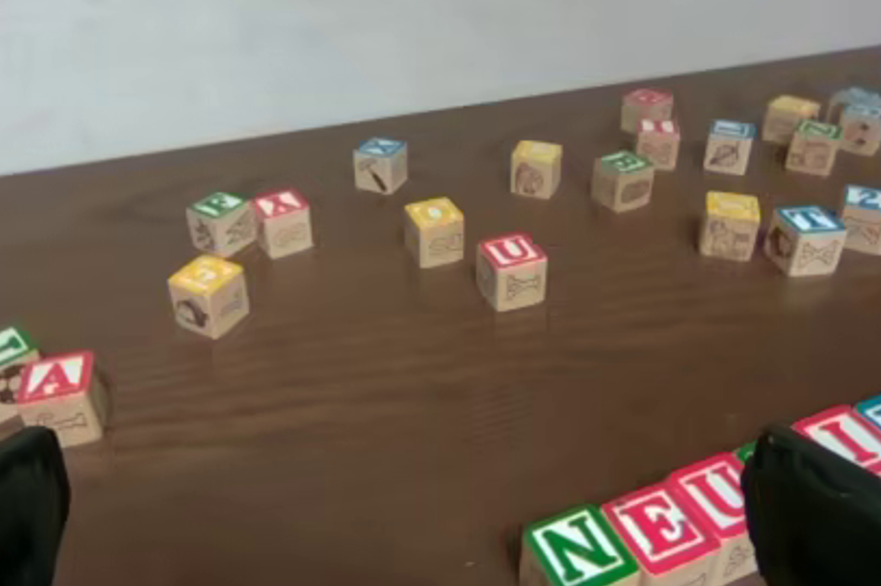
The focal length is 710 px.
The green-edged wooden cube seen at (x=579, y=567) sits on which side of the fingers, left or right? right
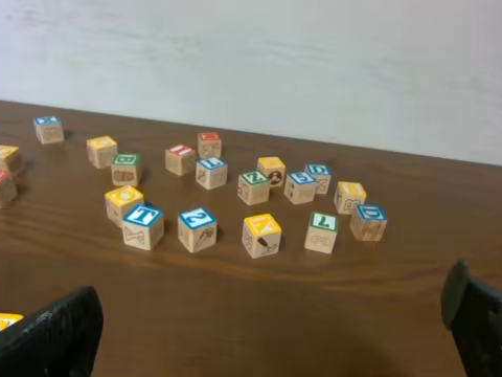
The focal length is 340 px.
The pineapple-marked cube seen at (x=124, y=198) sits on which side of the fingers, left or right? left
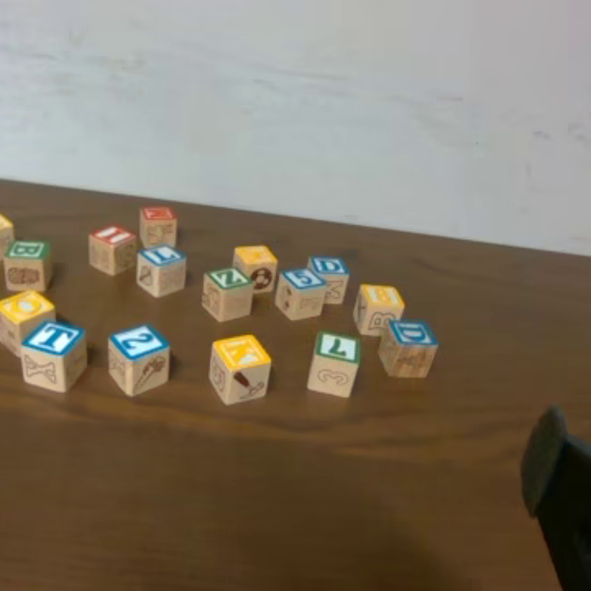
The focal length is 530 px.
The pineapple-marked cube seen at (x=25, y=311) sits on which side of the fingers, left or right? left
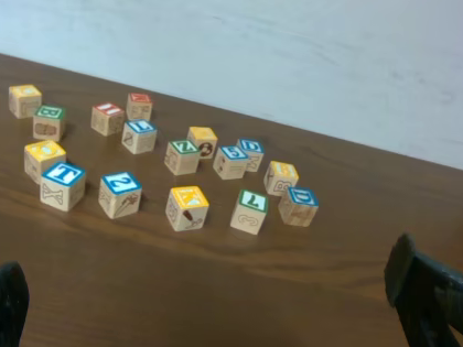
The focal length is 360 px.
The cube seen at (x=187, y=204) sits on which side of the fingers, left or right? left
